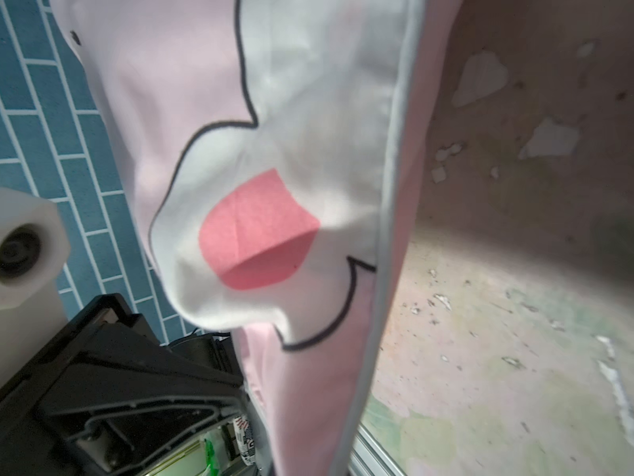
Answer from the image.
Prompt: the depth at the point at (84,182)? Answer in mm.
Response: Looks like 447 millimeters.

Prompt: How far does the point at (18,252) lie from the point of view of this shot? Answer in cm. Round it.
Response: Approximately 9 centimeters.

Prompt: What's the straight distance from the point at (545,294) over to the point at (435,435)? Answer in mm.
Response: The distance is about 120 millimeters.

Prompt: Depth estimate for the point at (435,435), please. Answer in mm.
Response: 180 millimeters, roughly.

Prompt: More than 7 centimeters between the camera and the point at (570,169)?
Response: yes

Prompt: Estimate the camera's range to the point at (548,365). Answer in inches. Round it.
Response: Close to 5 inches.

